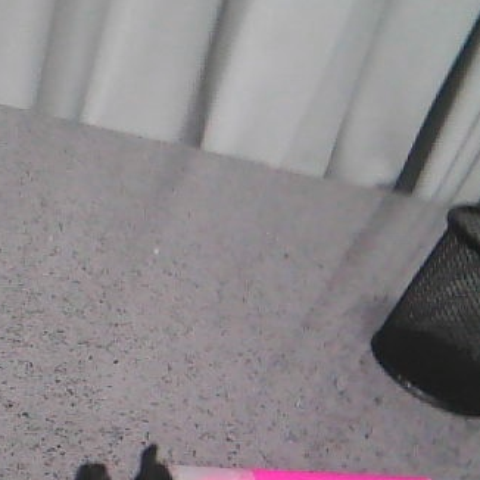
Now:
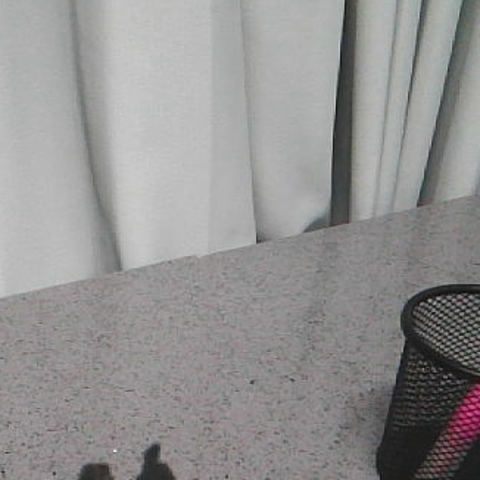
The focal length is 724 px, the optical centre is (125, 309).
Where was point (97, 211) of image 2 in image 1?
[201, 87]
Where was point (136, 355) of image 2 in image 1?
[194, 203]
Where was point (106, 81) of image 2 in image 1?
out of view
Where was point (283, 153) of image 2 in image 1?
[378, 110]
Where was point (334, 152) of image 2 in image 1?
[422, 131]
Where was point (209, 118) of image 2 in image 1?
[333, 37]
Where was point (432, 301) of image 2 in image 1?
[476, 211]
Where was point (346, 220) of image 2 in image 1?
[406, 199]
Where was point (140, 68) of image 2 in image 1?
out of view
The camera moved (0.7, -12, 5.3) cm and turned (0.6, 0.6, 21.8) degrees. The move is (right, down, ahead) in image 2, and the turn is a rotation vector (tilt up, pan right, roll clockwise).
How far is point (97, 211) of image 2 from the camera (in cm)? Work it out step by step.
In image 1: (201, 87)
Lens distortion: small
Without the rotation = (201, 87) rotated by (-0.6, -0.6, -21.8) degrees = (107, 84)
Parallax in y = 84 - 211 = -127 px
Pixels from centre = 84 - 309 = -225 px
Depth = (focal length × move down - pixels from centre × move ahead) / parallax = (724 × (-12) - (-225) × 5.3) / (-127) = (-8688 - (-1192.5)) / (-127) = -7495.5 / (-127) = 59.0 cm
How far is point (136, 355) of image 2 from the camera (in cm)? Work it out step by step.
In image 1: (194, 203)
Lens distortion: small
Without the rotation = (194, 203) rotated by (-0.6, -0.6, -21.8) degrees = (144, 194)
Parallax in y = 194 - 355 = -161 px
Pixels from centre = 194 - 309 = -115 px
Depth = (focal length × move down - pixels from centre × move ahead) / parallax = (724 × (-12) - (-115) × 5.3) / (-161) = (-8688 - (-609.5)) / (-161) = -8078.5 / (-161) = 50.2 cm
